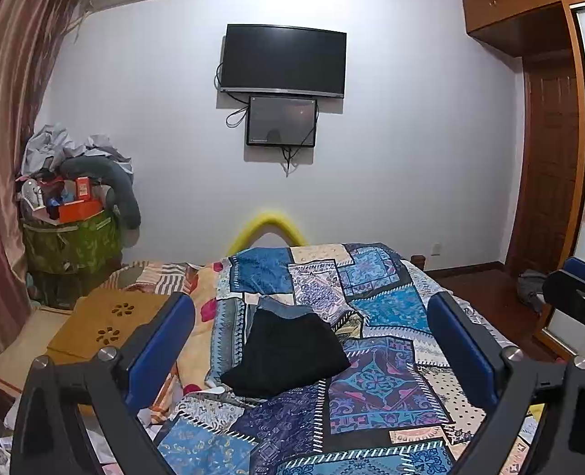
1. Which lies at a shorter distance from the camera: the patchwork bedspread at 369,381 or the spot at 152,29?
The patchwork bedspread at 369,381.
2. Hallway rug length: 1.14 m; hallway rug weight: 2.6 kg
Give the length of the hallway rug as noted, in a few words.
1.14 m
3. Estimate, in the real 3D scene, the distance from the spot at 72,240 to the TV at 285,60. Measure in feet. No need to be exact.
5 ft.
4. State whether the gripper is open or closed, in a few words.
Open
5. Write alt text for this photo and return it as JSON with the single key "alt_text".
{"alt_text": "A bedroom with a patchwork bedspread, dark folded clothing on the bed, and screens mounted on a pale wall."}
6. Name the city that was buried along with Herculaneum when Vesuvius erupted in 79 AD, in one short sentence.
Pompeii was buried in that eruption.
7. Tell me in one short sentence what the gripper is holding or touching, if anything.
The gripper isn't holding or touching anything.
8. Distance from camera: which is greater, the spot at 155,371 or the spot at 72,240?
The spot at 72,240.
